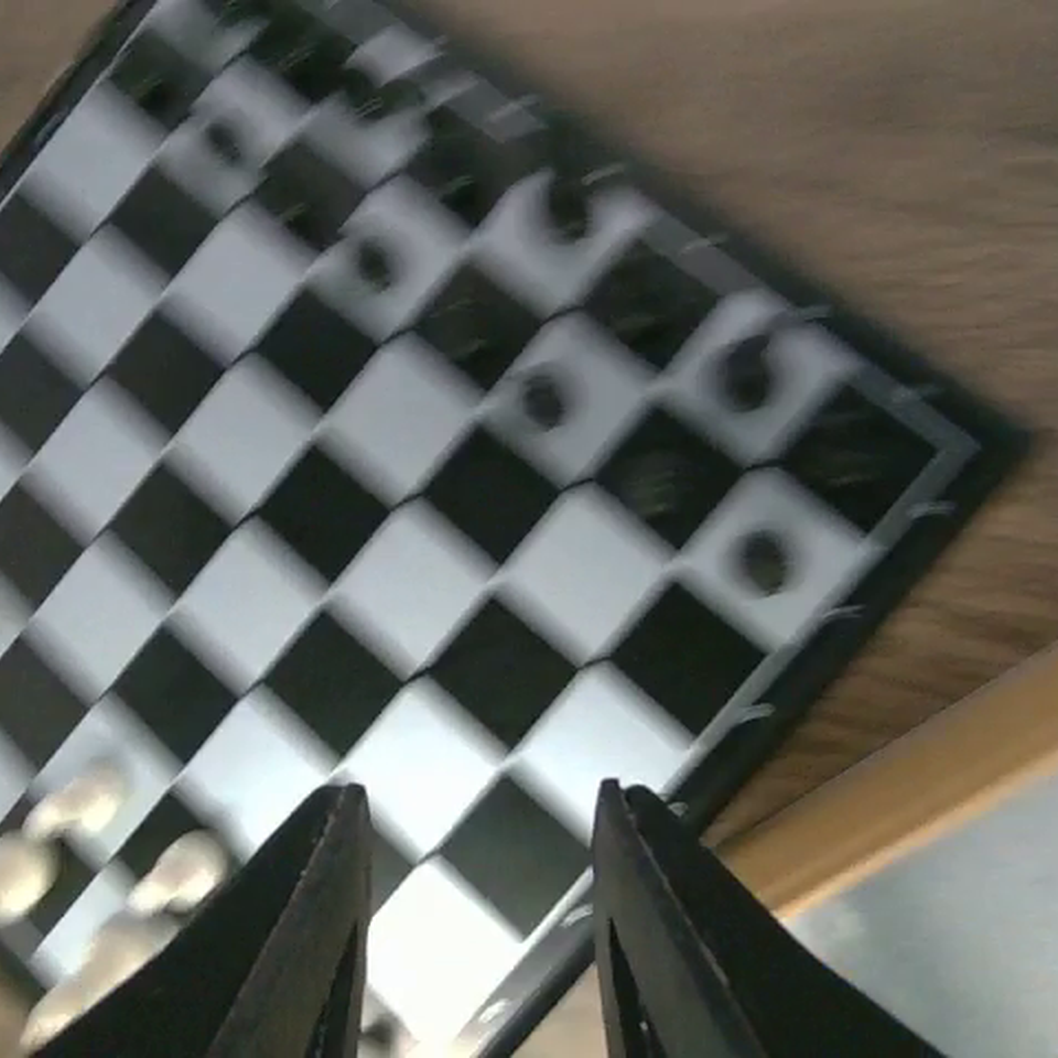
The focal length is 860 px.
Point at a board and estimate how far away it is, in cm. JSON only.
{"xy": [349, 430], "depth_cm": 23.0}
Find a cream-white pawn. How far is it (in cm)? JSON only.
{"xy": [89, 803], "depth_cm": 23.3}
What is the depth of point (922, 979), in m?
0.203
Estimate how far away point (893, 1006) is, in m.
0.204
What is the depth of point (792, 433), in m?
0.207
